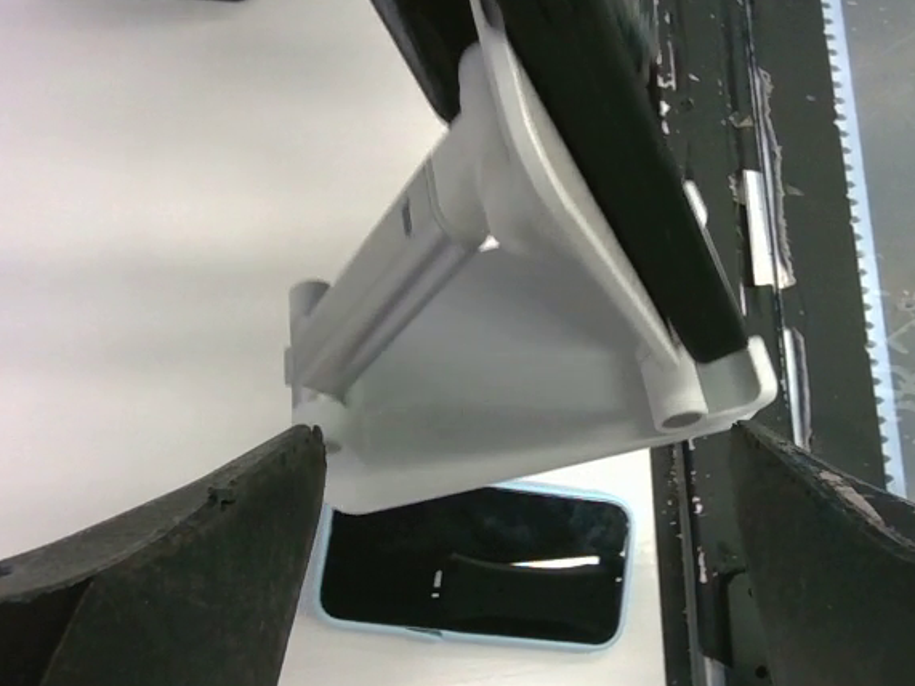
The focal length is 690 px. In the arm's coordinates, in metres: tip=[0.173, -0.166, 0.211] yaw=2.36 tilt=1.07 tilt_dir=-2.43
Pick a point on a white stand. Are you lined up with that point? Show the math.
White stand: pixel (491, 367)
Spot straight below the gripper: (520, 441)
Gap right in the picture ≈ -0.008 m
Gap up in the picture ≈ 0.014 m
Picture right, in the arm's axes = (cos(yaw), sin(yaw)) = (cos(2.36), sin(2.36)) = (-0.710, 0.704)
Picture up, in the arm's axes = (-sin(yaw), cos(yaw)) = (-0.704, -0.710)
Move = gap right × picture right + gap up × picture up = -0.008 × (-0.710, 0.704) + 0.014 × (-0.704, -0.710) = (-0.004, -0.016) m
Target = tip + move = (0.173, -0.166) + (-0.004, -0.016) = (0.169, -0.182) m
Distance to move = √((-0.004)² + (-0.016)²) = 0.016 m
Lined up (within 0.02 m)? 0.016 < 0.02, so yes
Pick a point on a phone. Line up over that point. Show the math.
Phone: pixel (495, 563)
Spot straight below the gripper: (520, 441)
Gap right in the picture ≈ 0.012 m, ignoring height (the point only appears left of the landing spot because of the viewpoint)
Gap up in the picture ≈ -0.049 m
Picture right, in the arm's axes = (cos(yaw), sin(yaw)) = (cos(2.36), sin(2.36)) = (-0.710, 0.704)
Picture up, in the arm's axes = (-sin(yaw), cos(yaw)) = (-0.704, -0.710)
Move = gap right × picture right + gap up × picture up = 0.012 × (-0.710, 0.704) + (-0.049) × (-0.704, -0.710) = (0.026, 0.043) m
Target = tip + move = (0.173, -0.166) + (0.026, 0.043) = (0.199, -0.123) m
Distance to move = √(0.026² + 0.043²) = 0.050 m
Lined up before moving (within 0.02 m)? 0.050 ≥ 0.02, so no
